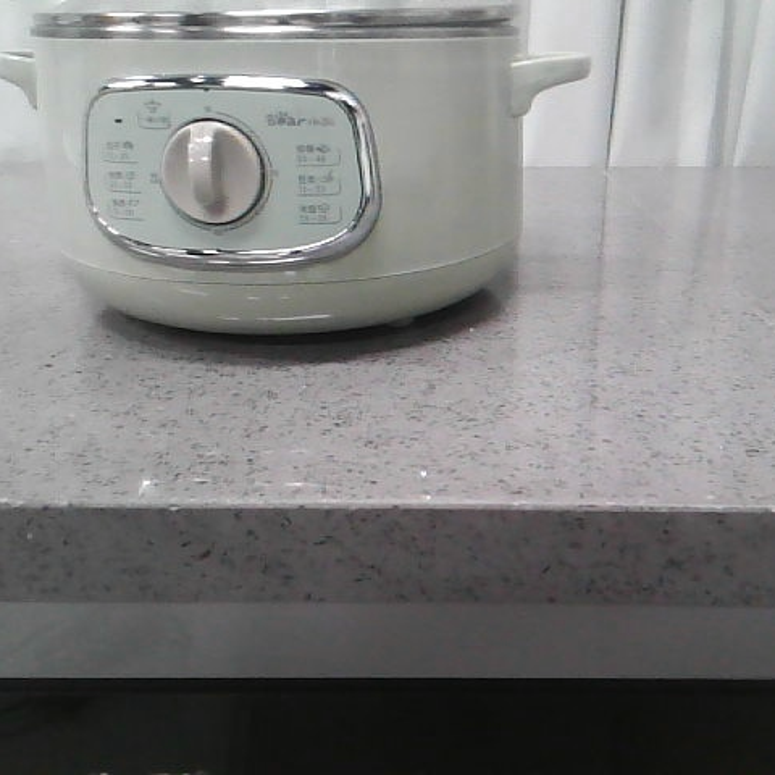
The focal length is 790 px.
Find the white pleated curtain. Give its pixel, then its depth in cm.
(666, 83), 81.1 cm
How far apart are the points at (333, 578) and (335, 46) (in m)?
0.200
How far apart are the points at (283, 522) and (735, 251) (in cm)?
73.6
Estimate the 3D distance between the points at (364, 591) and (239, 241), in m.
0.146
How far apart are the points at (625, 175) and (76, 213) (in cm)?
61.7
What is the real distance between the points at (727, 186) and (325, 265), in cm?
65.7
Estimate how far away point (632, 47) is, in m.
0.787
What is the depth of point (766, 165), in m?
0.833
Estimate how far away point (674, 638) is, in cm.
29.6
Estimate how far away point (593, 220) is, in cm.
85.3
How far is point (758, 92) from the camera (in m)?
0.801
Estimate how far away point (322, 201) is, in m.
0.315
